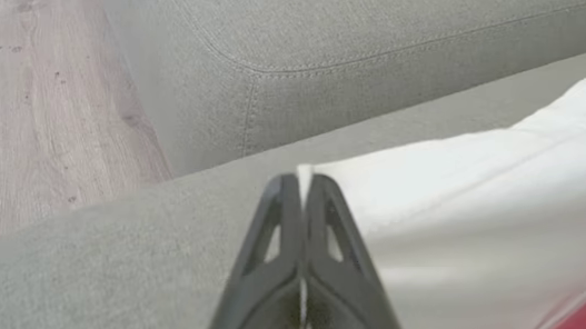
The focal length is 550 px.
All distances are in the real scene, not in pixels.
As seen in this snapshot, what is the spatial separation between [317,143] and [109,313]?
161mm

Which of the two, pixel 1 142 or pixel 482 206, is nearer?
pixel 482 206

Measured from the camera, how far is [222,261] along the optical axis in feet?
0.812

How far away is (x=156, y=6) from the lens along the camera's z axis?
0.573 metres

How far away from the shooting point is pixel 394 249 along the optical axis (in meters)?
0.127

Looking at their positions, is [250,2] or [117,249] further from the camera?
[250,2]

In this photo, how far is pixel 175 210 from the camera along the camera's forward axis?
28.2 centimetres

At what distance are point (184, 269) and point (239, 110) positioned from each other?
9.06 inches

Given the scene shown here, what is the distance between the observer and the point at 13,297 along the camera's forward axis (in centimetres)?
24.0

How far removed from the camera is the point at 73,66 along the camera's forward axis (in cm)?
104.6

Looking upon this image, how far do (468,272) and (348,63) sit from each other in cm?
34.3

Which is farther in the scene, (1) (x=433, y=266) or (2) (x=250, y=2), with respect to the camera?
(2) (x=250, y=2)

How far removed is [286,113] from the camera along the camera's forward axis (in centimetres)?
45.0

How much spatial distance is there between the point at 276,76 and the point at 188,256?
22.9 centimetres

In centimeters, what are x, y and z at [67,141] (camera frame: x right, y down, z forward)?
(-36.6, -3.8, 88.2)

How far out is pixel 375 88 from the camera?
0.465 m

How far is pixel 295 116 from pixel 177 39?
0.159m

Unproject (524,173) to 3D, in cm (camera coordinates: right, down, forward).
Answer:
(5.8, 0.2, 13.5)

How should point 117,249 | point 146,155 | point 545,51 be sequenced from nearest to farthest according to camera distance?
point 117,249 < point 545,51 < point 146,155

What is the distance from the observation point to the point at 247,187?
11.68 inches

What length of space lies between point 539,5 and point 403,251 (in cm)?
48.5

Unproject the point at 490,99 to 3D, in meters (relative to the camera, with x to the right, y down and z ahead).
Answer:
(0.136, -0.045, 0.369)

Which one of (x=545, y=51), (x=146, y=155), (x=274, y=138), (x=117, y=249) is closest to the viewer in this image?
(x=117, y=249)
